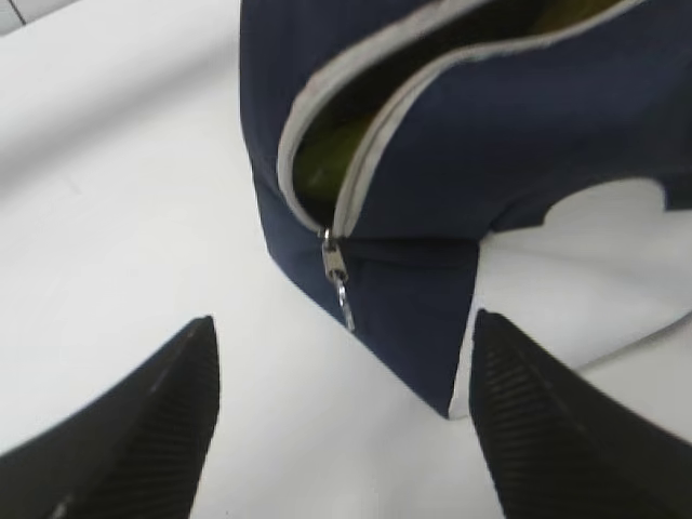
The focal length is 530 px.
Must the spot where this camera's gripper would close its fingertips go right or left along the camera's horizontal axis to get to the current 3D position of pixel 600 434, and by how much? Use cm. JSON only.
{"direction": "right", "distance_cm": 3.6}

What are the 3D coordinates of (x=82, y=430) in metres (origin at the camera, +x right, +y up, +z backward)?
(-0.038, -0.027, -0.075)

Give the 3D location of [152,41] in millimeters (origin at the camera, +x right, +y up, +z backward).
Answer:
(-201, 203, -548)

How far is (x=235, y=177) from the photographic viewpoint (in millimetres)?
388

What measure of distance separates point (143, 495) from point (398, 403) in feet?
0.629

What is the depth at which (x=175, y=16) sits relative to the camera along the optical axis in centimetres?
57.8

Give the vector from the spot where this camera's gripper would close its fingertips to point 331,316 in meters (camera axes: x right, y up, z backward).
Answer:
(-0.009, -0.017, -0.174)

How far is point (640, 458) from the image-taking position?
0.219ft

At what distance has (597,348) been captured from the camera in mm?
255

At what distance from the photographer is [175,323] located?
0.309 m

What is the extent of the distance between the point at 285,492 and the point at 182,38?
1.523ft

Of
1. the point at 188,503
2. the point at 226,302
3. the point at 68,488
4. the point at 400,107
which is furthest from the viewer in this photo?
the point at 226,302

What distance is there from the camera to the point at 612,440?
0.071 m

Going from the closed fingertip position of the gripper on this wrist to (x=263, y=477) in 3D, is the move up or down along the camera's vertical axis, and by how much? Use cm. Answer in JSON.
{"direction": "down", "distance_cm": 8.3}

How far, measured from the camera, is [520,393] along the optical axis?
0.091 meters

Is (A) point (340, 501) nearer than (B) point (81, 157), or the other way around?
(A) point (340, 501)

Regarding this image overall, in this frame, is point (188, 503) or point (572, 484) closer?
point (572, 484)

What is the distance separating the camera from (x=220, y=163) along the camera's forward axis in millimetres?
401

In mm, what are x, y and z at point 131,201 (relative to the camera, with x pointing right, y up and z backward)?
(-158, 28, -387)

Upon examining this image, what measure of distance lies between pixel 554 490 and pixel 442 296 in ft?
0.546

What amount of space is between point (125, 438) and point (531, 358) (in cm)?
6.7

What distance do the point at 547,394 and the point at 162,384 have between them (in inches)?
2.44

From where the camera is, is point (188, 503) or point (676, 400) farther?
point (676, 400)

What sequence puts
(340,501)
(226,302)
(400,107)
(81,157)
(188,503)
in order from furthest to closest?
(81,157) > (226,302) > (340,501) > (400,107) > (188,503)

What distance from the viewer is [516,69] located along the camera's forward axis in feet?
0.484

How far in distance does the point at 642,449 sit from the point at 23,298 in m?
0.366

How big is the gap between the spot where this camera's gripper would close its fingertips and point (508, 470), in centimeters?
4.2
